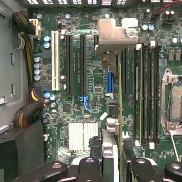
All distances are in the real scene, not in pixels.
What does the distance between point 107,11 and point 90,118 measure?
6.41 inches

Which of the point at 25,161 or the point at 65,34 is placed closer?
the point at 25,161

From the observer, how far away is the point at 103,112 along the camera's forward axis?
30.2cm

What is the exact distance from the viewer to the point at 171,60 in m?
0.295

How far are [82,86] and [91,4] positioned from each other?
0.118m

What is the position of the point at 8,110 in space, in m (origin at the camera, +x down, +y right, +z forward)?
(0.023, -0.094, 0.232)

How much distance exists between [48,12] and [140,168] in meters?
0.264

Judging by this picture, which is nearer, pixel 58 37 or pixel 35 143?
pixel 35 143

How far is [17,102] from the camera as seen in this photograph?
0.857 ft

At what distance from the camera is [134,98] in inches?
11.76

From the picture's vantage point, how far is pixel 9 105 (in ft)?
0.778

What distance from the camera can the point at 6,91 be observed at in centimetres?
22.8

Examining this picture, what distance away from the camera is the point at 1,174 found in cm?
18.2

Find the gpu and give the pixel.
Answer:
(119, 89)

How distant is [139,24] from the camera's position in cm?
29.3

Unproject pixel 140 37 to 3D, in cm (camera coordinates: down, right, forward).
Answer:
(-8.1, 7.4, 29.4)

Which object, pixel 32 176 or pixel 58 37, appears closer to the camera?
pixel 32 176

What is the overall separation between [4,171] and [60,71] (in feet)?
0.517
